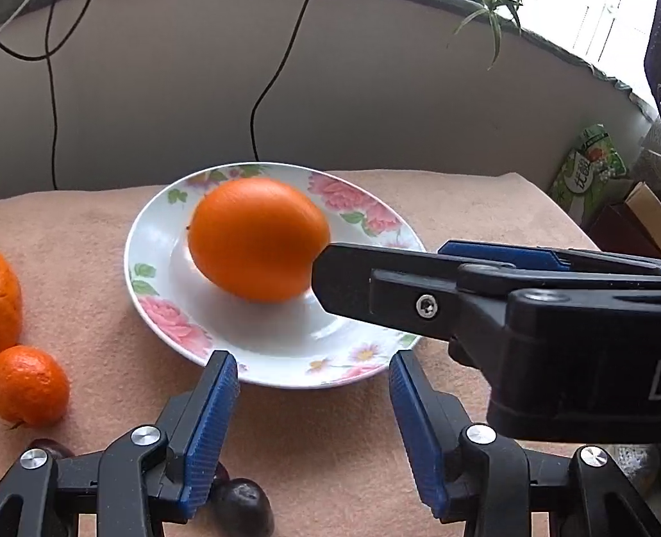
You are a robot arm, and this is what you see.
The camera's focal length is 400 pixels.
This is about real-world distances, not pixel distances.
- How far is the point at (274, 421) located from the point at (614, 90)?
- 92.1 centimetres
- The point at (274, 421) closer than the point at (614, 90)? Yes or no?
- yes
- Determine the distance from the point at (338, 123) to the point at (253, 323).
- 33.9 centimetres
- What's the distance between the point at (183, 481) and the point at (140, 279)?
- 13.9 centimetres
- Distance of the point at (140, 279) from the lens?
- 18.3 centimetres
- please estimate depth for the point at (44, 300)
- 18.5 centimetres
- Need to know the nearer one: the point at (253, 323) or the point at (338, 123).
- the point at (253, 323)
